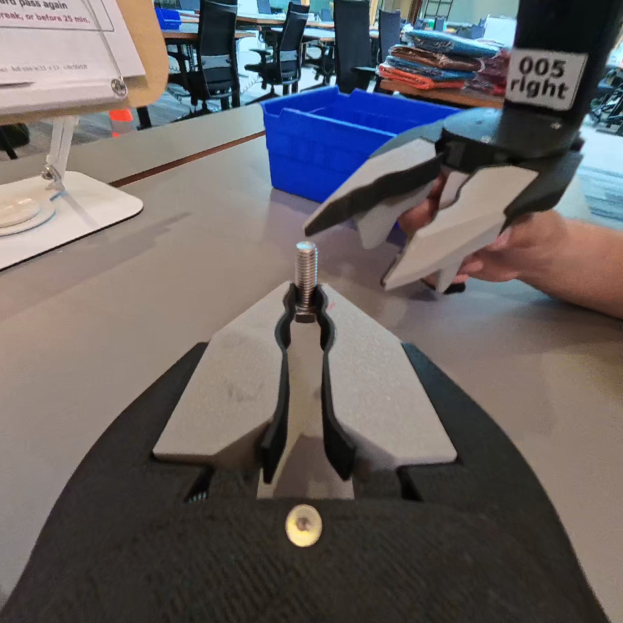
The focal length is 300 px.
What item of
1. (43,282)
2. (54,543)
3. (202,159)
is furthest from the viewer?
(202,159)

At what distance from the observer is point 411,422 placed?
71 mm

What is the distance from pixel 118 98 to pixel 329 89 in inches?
13.33

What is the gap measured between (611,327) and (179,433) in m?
0.378

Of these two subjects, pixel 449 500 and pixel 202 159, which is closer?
pixel 449 500

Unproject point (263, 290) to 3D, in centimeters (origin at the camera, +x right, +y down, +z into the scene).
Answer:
(-4.3, -2.0, 27.9)

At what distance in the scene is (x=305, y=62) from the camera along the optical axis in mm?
4281

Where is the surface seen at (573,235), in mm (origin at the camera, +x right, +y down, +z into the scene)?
(211, -61, 247)

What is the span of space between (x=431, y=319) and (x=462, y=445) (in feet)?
0.720

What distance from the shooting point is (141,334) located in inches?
9.04

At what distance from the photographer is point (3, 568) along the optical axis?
131mm

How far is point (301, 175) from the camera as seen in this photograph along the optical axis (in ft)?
1.320

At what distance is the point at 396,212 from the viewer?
0.672 ft

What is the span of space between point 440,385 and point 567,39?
0.194 metres

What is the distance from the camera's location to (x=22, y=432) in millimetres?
172

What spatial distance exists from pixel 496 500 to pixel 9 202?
47.5 centimetres

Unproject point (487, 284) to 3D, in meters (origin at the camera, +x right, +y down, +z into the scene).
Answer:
(0.181, -0.028, 0.316)

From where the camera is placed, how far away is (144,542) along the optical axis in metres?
0.047

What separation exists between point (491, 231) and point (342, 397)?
117 millimetres

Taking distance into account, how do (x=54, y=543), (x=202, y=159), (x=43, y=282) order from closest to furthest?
(x=54, y=543) < (x=43, y=282) < (x=202, y=159)

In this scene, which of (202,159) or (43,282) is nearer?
(43,282)

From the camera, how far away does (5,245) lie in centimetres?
28.5

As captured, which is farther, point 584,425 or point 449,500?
point 584,425
